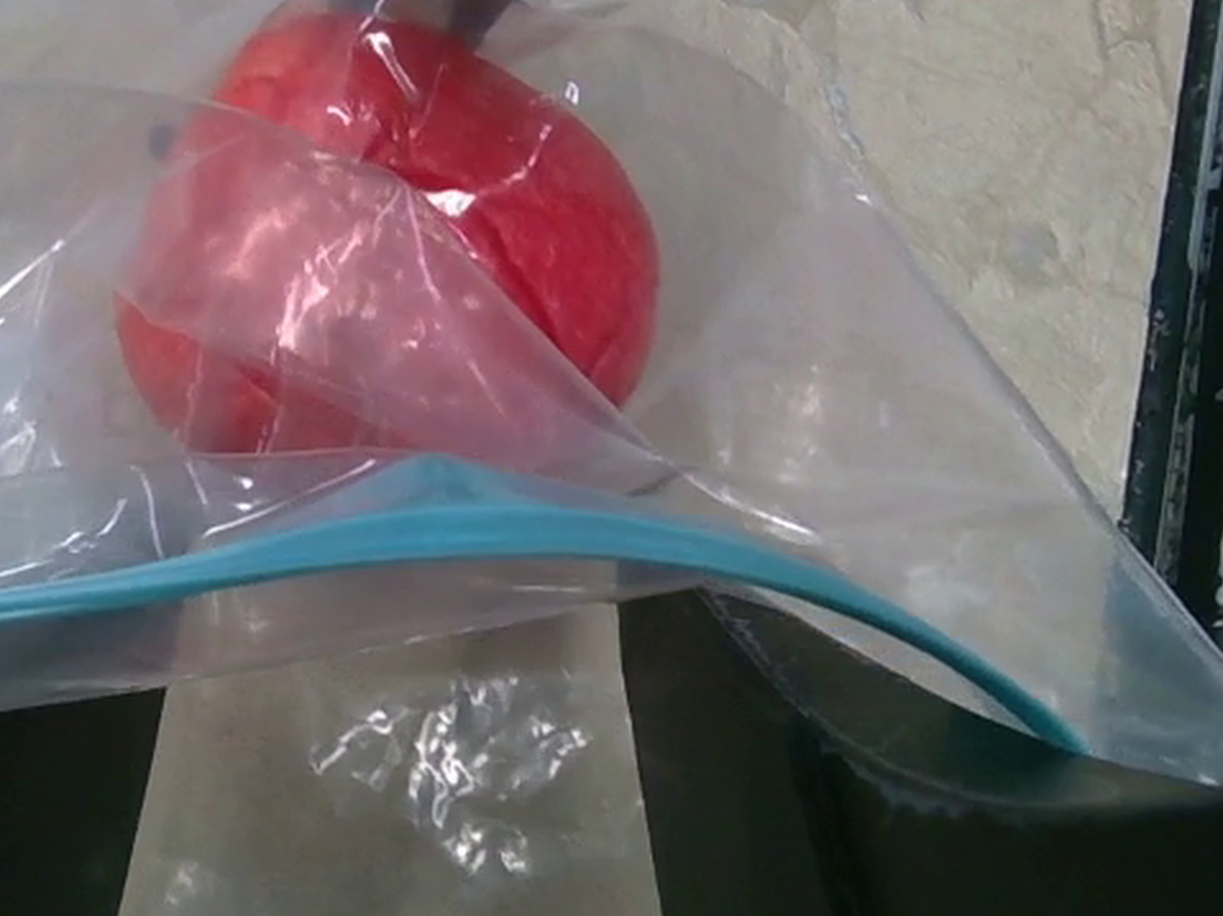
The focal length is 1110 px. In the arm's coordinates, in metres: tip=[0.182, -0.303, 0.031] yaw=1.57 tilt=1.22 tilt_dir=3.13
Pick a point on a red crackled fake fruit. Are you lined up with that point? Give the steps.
Red crackled fake fruit: at (267, 221)
Going straight down, the gripper lands at: (397, 538)
Offset right in the picture ≈ -0.015 m
Offset up in the picture ≈ 0.025 m
Picture right, in the arm's axes = (cos(yaw), sin(yaw)) = (cos(1.57), sin(1.57)) = (0.001, 1.000)
Picture up, in the arm's axes = (-sin(yaw), cos(yaw)) = (-1.000, 0.001)
Move = offset right × picture right + offset up × picture up = -0.015 × (0.001, 1.000) + 0.025 × (-1.000, 0.001) = (-0.025, -0.015) m
New position = tip + move = (0.182, -0.303) + (-0.025, -0.015) = (0.157, -0.318) m
Distance to move = √((-0.025)² + (-0.015)²) = 0.029 m
Lined up (within 0.02 m)? 0.029 ≥ 0.02, so no
